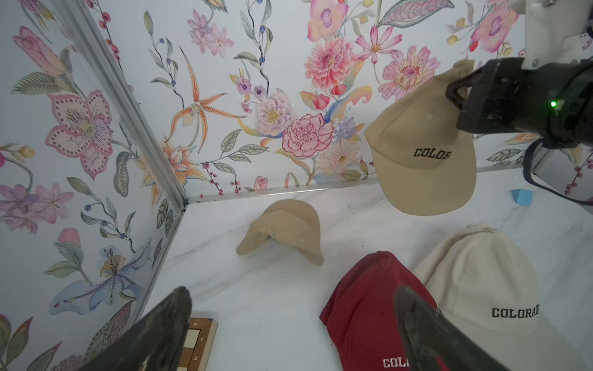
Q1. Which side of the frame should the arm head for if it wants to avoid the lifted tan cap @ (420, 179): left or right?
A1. left

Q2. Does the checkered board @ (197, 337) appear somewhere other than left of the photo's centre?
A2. no

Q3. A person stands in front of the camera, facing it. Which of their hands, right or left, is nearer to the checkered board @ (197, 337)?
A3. right

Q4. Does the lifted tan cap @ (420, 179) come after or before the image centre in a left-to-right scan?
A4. after

